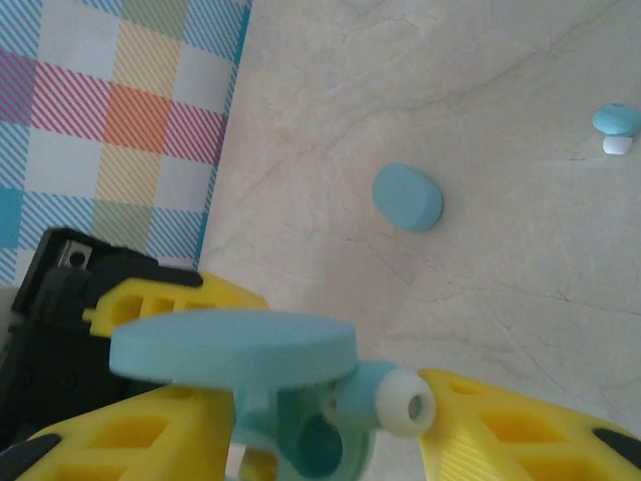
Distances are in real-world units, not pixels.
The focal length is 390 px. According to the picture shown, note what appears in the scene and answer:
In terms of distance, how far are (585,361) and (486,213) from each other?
0.341 feet

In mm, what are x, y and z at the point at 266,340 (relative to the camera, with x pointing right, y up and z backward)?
(-9, -18, -72)

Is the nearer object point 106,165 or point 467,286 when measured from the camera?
point 467,286

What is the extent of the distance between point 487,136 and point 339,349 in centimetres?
24.3

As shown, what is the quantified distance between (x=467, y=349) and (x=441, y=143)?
151 millimetres

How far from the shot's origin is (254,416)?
0.101m

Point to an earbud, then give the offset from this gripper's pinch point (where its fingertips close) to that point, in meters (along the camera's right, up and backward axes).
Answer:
(616,120), offset (0.152, 0.097, -0.106)

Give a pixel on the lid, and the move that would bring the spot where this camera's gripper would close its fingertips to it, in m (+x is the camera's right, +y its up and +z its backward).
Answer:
(230, 346), offset (-0.016, 0.017, 0.024)

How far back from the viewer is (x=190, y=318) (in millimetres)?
94

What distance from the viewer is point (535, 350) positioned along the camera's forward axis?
0.233m

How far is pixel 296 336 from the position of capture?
75 mm

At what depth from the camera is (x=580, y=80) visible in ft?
0.739

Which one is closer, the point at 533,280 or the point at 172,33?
the point at 533,280

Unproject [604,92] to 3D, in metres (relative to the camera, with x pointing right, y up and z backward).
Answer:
(0.160, 0.082, -0.216)

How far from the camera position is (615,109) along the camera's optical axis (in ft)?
0.656

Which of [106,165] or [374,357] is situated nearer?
[374,357]

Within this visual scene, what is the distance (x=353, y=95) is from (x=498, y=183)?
0.603ft

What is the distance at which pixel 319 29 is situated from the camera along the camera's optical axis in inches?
17.27

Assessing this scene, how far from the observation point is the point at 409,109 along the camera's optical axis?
32.7cm
